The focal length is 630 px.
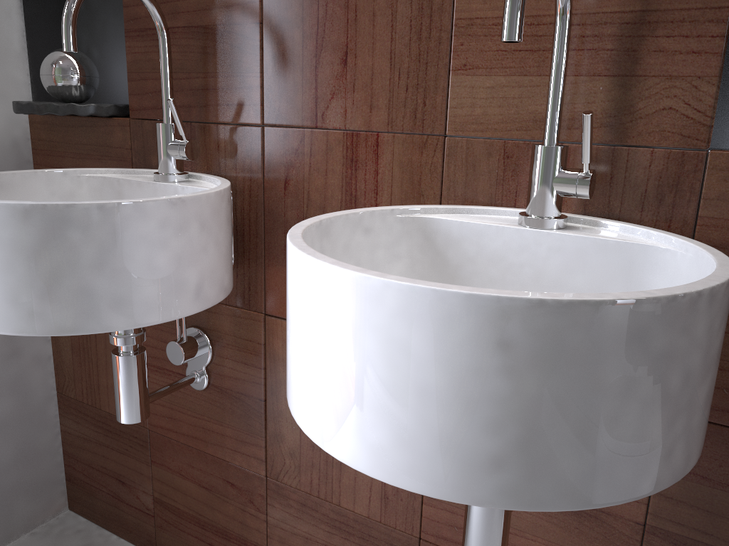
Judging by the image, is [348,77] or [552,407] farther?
[348,77]

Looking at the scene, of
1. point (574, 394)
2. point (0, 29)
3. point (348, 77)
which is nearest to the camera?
point (574, 394)

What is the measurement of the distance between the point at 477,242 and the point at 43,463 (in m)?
1.23

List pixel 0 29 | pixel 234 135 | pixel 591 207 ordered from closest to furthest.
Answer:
1. pixel 591 207
2. pixel 234 135
3. pixel 0 29

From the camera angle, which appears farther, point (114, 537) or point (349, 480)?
point (114, 537)

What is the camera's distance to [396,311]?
0.46 m

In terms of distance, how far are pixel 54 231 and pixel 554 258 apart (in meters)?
0.59

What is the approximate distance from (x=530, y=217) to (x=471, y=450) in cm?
36

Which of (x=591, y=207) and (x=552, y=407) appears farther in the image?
(x=591, y=207)

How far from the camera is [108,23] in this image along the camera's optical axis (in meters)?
1.30

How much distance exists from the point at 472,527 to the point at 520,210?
390mm

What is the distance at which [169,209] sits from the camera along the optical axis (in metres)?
0.81

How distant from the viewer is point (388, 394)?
48 cm

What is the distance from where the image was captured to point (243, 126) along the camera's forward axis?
3.37 ft

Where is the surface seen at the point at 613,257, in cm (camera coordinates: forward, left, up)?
(69, -27, 2)

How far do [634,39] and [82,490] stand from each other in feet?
4.87

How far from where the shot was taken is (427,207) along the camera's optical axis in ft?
2.64

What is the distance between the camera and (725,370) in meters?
0.73

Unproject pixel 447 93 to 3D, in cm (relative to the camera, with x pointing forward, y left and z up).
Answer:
(84, -11, 24)

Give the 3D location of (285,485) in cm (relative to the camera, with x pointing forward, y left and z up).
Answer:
(115, 14, -39)

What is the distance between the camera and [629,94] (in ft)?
2.38

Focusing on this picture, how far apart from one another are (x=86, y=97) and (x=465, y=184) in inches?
31.0

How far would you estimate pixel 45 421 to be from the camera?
1466 mm
